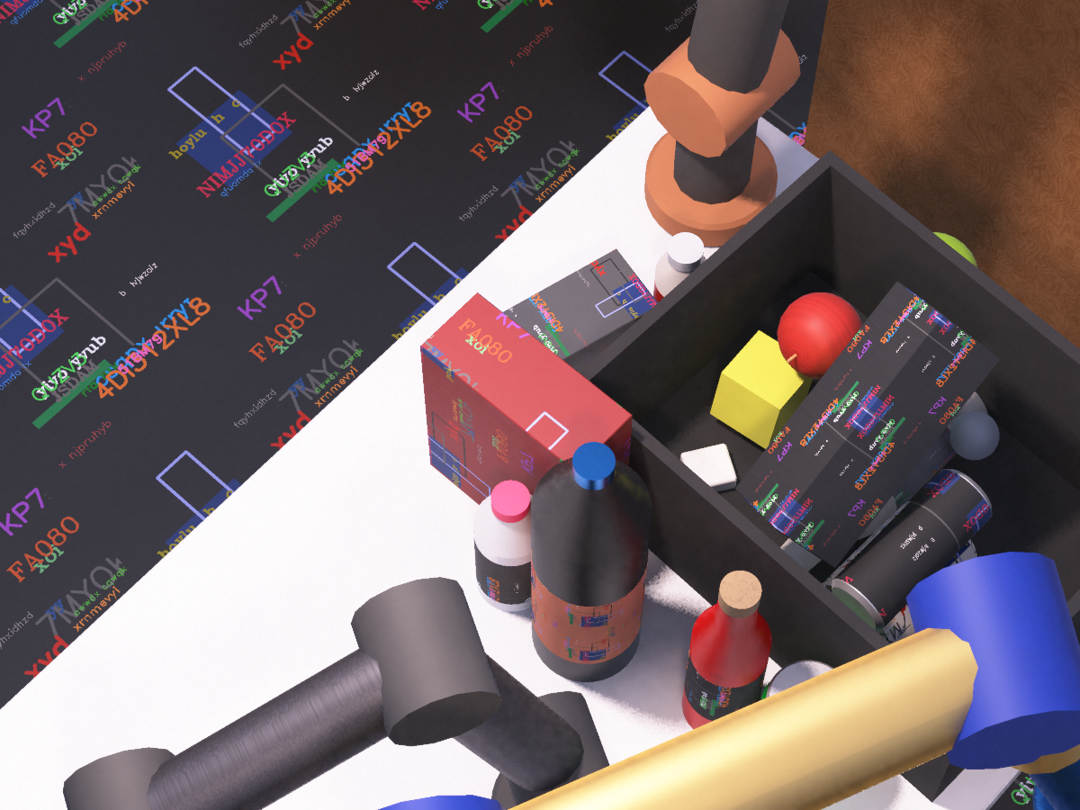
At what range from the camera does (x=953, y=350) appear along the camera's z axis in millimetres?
1831

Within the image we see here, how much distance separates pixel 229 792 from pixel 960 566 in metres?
0.478

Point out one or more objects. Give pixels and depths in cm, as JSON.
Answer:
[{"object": "charger", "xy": [712, 466], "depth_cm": 204.0}, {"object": "block", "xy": [759, 391], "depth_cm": 201.1}]

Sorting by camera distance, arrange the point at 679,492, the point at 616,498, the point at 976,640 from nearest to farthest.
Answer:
the point at 976,640 < the point at 616,498 < the point at 679,492

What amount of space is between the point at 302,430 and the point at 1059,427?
626 millimetres

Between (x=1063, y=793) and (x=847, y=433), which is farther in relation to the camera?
(x=847, y=433)

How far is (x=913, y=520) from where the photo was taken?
1889 millimetres

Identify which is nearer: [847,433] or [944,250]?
[847,433]

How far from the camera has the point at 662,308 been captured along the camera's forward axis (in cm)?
193.8

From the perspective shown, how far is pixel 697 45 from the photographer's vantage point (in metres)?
1.962

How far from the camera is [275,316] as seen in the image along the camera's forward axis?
2885 mm

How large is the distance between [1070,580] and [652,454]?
15.15 inches

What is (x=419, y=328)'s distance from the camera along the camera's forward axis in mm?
2124

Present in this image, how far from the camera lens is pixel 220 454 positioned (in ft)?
9.194

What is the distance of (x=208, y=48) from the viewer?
3.061 m

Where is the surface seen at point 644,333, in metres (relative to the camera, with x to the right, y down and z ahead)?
(0.082, -0.056, 1.933)

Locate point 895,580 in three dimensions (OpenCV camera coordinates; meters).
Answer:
(0.270, 0.133, 1.872)

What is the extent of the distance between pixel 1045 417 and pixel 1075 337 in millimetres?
577
